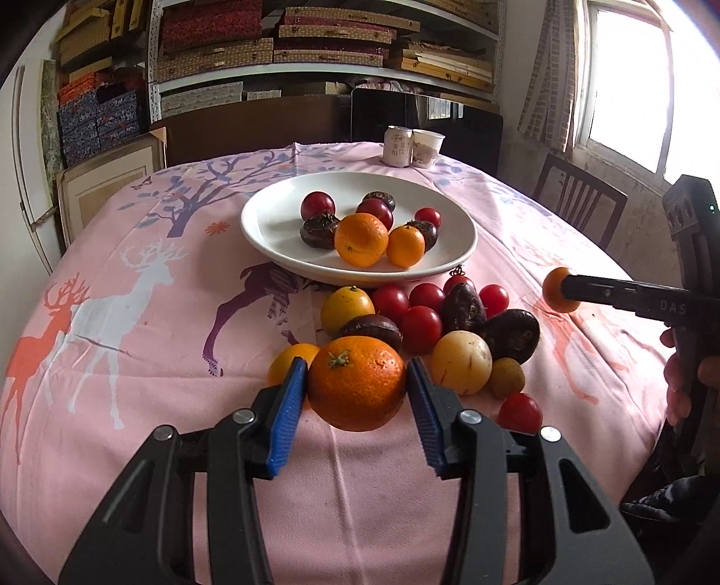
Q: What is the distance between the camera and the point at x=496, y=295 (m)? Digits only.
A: 0.215
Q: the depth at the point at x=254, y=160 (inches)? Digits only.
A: 21.5
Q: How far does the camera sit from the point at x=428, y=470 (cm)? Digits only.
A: 12.6
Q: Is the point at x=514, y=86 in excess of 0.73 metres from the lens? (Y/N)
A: Y
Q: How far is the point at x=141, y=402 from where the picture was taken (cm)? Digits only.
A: 13.4
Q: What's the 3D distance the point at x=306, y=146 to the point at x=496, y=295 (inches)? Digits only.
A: 25.3
